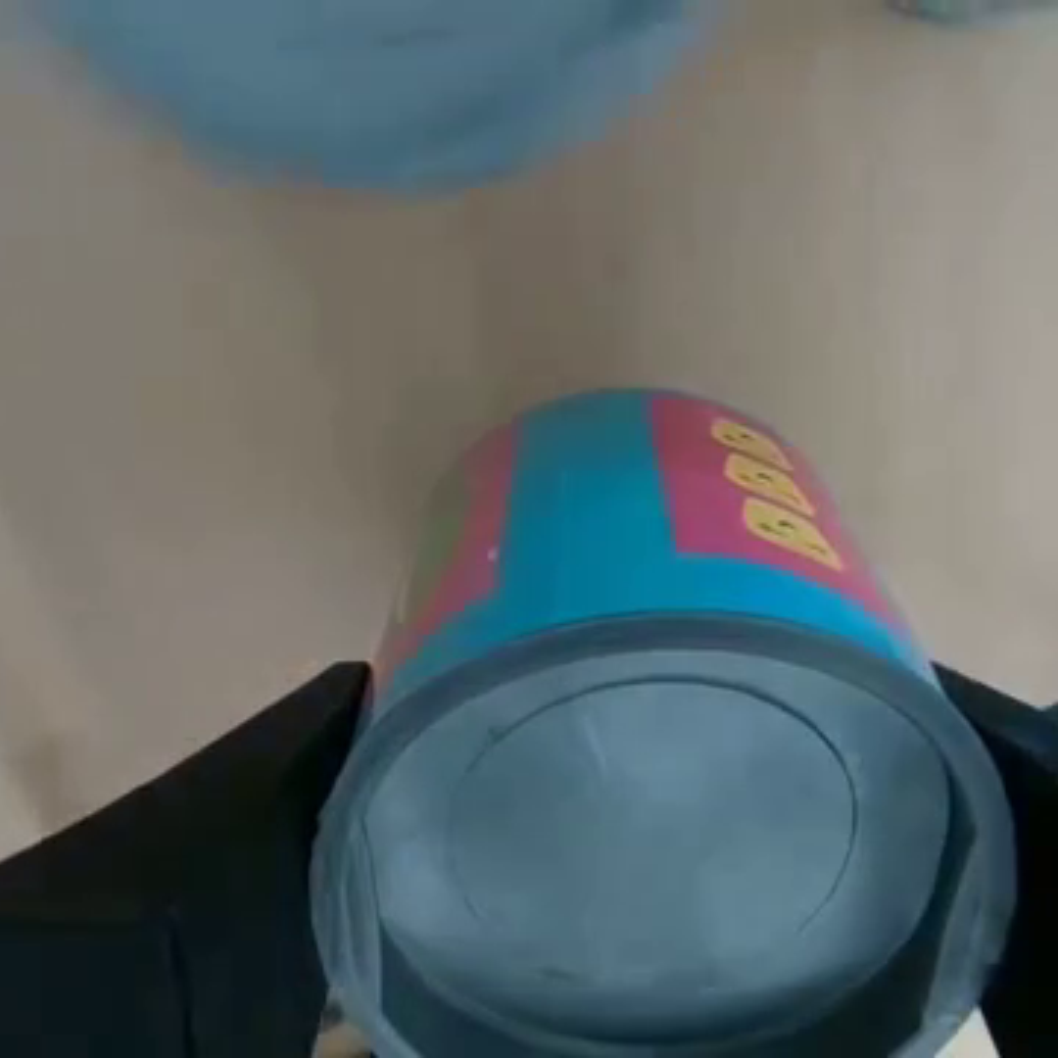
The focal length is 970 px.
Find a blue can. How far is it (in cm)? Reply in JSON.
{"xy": [645, 768], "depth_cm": 8.7}
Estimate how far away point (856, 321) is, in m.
0.185
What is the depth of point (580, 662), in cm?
8.1
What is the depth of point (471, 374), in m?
0.184
